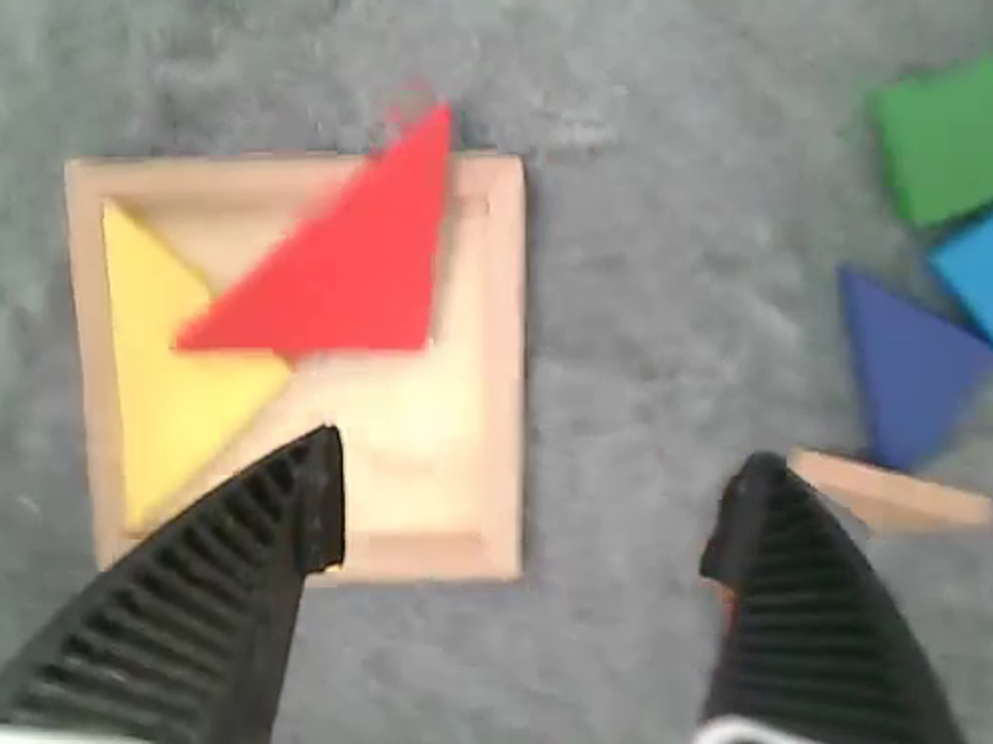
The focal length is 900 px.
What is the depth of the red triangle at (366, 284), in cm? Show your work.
Real size ≈ 4.8 cm
Edge pixels: (303, 216), (424, 346)
Size in the image = √((424 − 303)² + (346 − 216)²) = 178 px
Depth = focal length × real size ÷ size in the image = 900 × 4.8 ÷ 178 = 24.3 cm
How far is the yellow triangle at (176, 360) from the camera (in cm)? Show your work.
Real size ≈ 4.3 cm
Edge pixels: (114, 365), (266, 355)
Size in the image = √((266 − 114)² + (365 − 355)²) = 152 px
Depth = focal length × real size ÷ size in the image = 900 × 4.3 ÷ 152 = 25.5 cm
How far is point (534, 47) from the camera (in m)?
0.24
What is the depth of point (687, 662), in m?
0.27
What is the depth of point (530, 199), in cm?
24.6
